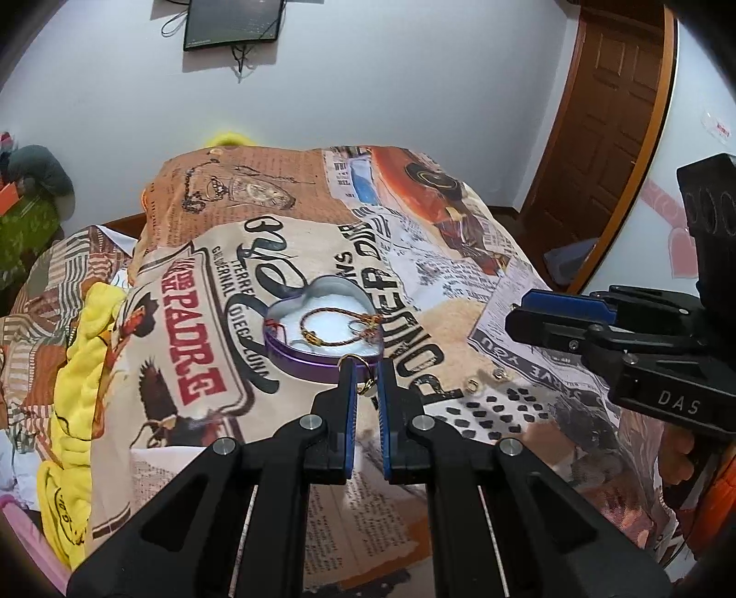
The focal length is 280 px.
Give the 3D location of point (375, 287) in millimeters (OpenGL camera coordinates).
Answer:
(7, 10, -312)

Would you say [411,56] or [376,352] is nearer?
[376,352]

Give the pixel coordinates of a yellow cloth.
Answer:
[83,350]

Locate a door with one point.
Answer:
[603, 115]

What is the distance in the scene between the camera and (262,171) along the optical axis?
55.3 cm

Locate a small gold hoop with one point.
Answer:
(365, 388)

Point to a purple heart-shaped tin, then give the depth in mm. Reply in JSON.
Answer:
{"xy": [295, 359], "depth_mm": 204}

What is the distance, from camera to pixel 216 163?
1.558 feet

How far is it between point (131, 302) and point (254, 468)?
0.906ft

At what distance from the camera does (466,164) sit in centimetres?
163.8

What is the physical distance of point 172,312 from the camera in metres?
0.212

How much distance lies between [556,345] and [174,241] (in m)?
0.480

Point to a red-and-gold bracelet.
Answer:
(338, 329)

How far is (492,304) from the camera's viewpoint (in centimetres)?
32.4

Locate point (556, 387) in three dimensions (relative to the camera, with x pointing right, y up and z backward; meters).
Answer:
(0.175, -0.084, -0.211)

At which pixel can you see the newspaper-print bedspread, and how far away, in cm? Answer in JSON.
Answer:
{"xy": [460, 285], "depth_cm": 31.4}

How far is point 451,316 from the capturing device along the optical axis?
0.882ft

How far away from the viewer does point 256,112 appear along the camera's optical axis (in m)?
0.992

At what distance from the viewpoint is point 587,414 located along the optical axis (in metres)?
0.179

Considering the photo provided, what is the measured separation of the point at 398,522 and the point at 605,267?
1.355 metres

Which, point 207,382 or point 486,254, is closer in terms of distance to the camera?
point 207,382

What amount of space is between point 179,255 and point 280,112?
1042 millimetres
